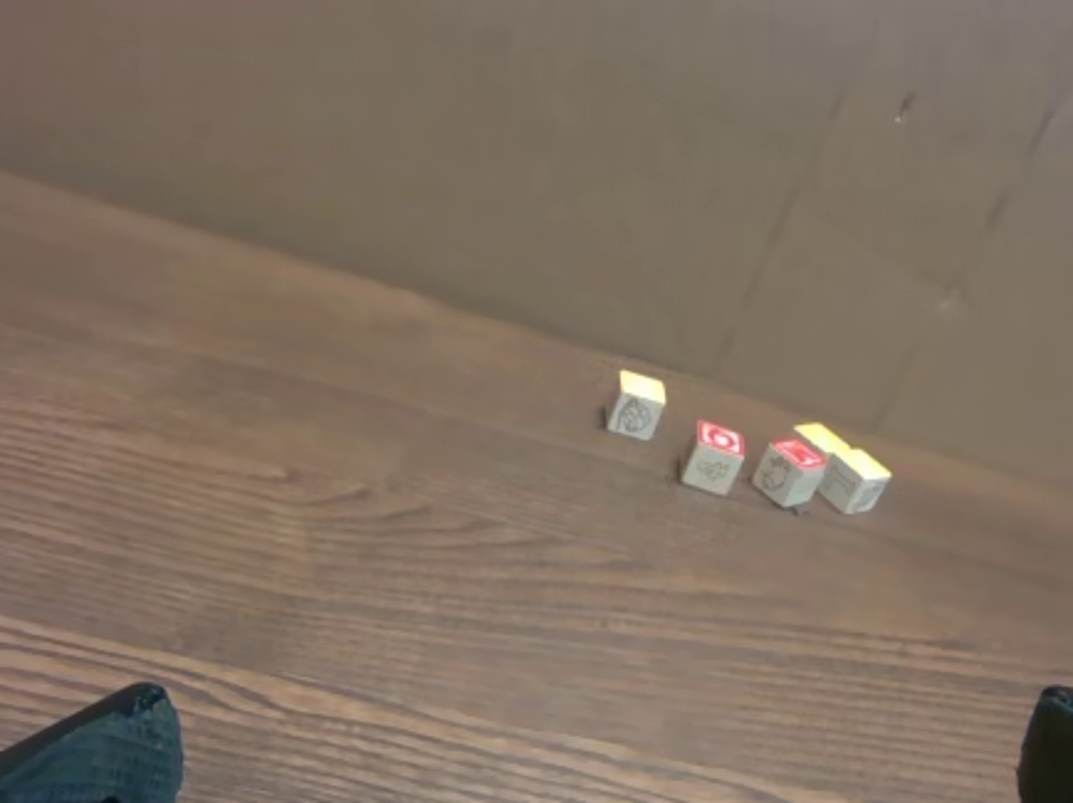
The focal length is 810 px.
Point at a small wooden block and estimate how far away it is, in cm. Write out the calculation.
Pixel: (792, 465)
Opposite edges: (772, 498), (808, 444)
Size in the image = √((808 − 772)² + (498 − 444)²) = 65 px
Physical size ≈ 4.1 cm
Distance = focal length × physical size ÷ size in the image = 810 × 4.1 ÷ 65 = 51.1 cm
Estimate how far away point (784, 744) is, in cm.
33.5
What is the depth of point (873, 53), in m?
0.526
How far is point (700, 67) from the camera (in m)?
0.533
